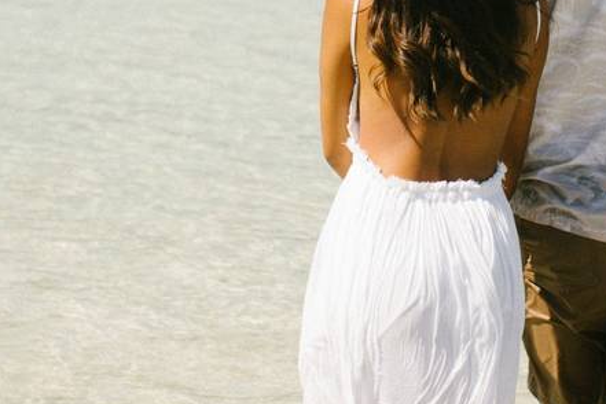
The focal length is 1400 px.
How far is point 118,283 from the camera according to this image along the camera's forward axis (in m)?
6.32

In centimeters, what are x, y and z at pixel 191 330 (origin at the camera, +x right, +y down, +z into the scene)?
(-44, 52, 572)

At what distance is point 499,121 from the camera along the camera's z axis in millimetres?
2683

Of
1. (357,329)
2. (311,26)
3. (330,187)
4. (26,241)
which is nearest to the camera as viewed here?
(357,329)

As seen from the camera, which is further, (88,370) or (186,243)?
(186,243)

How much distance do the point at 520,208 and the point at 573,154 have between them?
0.19 meters

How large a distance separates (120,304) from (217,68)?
7.02 m

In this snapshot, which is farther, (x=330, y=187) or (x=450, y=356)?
(x=330, y=187)

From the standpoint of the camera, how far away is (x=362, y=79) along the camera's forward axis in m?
2.65

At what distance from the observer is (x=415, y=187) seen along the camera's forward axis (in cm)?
262

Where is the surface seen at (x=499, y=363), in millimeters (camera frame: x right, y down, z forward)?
(376, 310, 2674)

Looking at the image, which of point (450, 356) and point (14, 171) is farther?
point (14, 171)

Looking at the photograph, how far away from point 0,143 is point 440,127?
696 cm

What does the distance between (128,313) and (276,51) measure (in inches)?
332

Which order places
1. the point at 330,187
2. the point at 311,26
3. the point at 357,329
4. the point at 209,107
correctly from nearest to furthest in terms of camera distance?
the point at 357,329 → the point at 330,187 → the point at 209,107 → the point at 311,26

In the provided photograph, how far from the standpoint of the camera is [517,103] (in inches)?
108

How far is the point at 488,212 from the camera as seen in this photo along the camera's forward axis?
2.64 metres

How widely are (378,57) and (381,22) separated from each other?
0.07 meters

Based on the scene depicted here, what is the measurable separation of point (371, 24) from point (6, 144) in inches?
273

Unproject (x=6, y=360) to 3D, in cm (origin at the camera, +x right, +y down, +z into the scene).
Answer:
(-109, 58, 533)

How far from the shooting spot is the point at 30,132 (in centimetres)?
960

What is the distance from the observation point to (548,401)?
3.14 metres

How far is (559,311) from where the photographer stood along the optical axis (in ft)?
9.97
